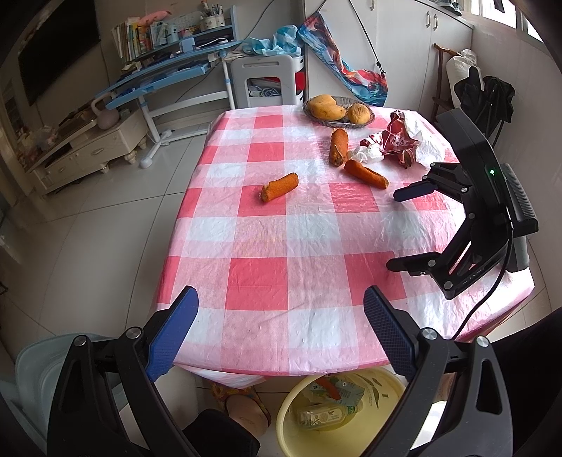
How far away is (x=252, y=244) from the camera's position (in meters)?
0.331

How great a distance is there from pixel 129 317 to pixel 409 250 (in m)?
1.213

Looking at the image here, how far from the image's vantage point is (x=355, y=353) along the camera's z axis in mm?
230

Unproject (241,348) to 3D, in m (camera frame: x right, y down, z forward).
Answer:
(-0.048, 0.151, 0.243)

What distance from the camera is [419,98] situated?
1.379 metres

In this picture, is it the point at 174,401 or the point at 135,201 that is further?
the point at 135,201

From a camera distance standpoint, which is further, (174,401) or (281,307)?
(174,401)

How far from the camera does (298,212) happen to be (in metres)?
0.362

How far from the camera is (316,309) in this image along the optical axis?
0.268 m

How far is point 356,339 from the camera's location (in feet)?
0.789

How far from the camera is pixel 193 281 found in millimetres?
298

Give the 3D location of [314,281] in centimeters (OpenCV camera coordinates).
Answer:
(5.0, 7.1, 29.1)

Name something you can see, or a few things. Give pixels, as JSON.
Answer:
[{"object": "yellow basin", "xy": [292, 418]}]

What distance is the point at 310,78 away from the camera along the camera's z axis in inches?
58.90

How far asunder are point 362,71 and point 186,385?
7.756 feet

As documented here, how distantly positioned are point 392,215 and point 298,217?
6.65 inches

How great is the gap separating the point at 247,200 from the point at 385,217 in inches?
9.65

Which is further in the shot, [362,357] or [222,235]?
[222,235]
